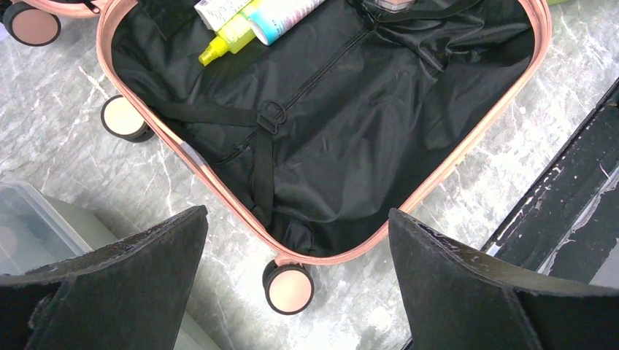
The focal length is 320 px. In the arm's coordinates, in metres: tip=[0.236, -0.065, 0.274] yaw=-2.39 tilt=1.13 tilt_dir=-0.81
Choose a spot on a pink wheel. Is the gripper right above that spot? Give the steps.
Pink wheel: at (287, 278)
Where the gripper would land: (304, 237)
Offset right in the picture ≈ -0.018 m
Offset up in the picture ≈ -0.044 m
Picture right, in the arm's axes = (cos(yaw), sin(yaw)) = (cos(-2.39), sin(-2.39)) = (-0.731, -0.683)
Picture up, in the arm's axes = (-sin(yaw), cos(yaw)) = (0.683, -0.731)
Move = offset right * picture right + offset up * picture up = -0.018 * (-0.731, -0.683) + (-0.044) * (0.683, -0.731) = (-0.017, 0.044) m
Target = tip + move = (0.236, -0.065) + (-0.017, 0.044) = (0.219, -0.021) m
Length of the move = sqrt((-0.017)^2 + 0.044^2) = 0.047 m
Lined up (within 0.02 m)? 0.047 >= 0.02, so no
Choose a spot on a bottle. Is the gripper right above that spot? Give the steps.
Bottle: at (235, 34)
Where the gripper would land: (304, 237)
Offset right in the picture ≈ -0.101 m
Offset up in the picture ≈ 0.275 m
Picture right, in the arm's axes = (cos(yaw), sin(yaw)) = (cos(-2.39), sin(-2.39)) = (-0.731, -0.683)
Picture up, in the arm's axes = (-sin(yaw), cos(yaw)) = (0.683, -0.731)
Move = offset right * picture right + offset up * picture up = -0.101 * (-0.731, -0.683) + 0.275 * (0.683, -0.731) = (0.262, -0.132) m
Target = tip + move = (0.236, -0.065) + (0.262, -0.132) = (0.498, -0.197) m
Length of the move = sqrt(0.262^2 + (-0.132)^2) = 0.293 m
Lined up (within 0.02 m)? 0.293 >= 0.02, so no
